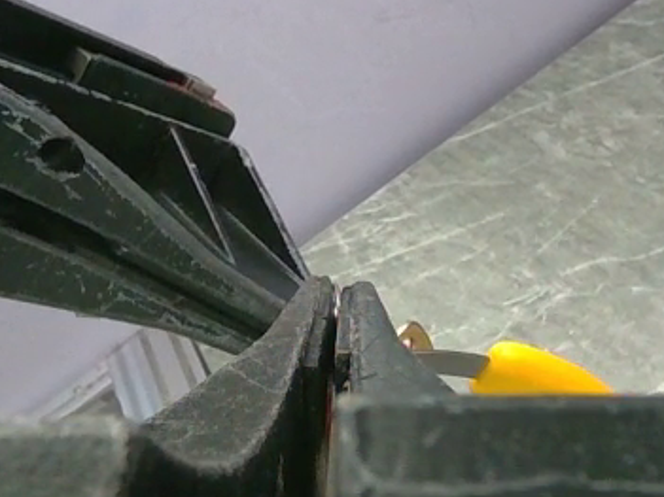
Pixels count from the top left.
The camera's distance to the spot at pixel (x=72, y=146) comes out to 15 centimetres.
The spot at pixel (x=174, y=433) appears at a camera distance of 8 centimetres.
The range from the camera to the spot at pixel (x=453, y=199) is 74 centimetres.
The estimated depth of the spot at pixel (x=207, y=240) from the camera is 17 centimetres.
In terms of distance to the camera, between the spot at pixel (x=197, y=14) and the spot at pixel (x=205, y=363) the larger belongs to the spot at pixel (x=205, y=363).
